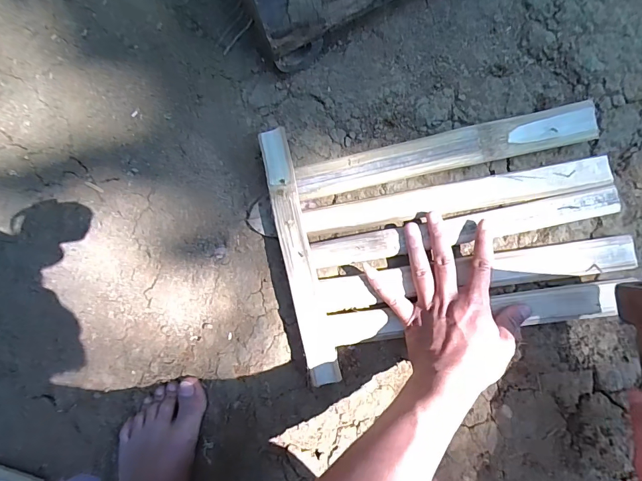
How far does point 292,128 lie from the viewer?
44.9 cm

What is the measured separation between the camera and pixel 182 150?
477mm

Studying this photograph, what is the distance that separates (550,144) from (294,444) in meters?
0.429

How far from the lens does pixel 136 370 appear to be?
466mm

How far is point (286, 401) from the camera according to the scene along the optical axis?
1.406 ft

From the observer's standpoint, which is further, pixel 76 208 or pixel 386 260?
pixel 76 208

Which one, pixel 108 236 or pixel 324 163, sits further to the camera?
pixel 108 236

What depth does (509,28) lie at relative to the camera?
431 millimetres

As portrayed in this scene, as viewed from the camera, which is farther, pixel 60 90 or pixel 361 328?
pixel 60 90

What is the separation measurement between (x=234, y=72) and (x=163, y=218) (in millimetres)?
201

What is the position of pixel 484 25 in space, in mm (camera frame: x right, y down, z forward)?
(189, -249, 435)

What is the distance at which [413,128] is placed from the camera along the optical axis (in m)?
0.436

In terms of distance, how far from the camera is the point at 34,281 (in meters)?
0.480

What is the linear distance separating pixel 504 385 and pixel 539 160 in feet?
0.812

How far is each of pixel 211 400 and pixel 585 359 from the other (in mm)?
420

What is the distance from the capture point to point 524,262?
0.400 meters

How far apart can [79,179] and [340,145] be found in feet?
1.097

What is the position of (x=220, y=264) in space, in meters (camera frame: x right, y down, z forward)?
(-0.122, 0.029, 0.457)

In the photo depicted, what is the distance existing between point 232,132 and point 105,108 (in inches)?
6.93

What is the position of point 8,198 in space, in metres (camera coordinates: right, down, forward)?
(-0.405, -0.055, 0.488)

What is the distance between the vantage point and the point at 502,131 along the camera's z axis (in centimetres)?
40.0
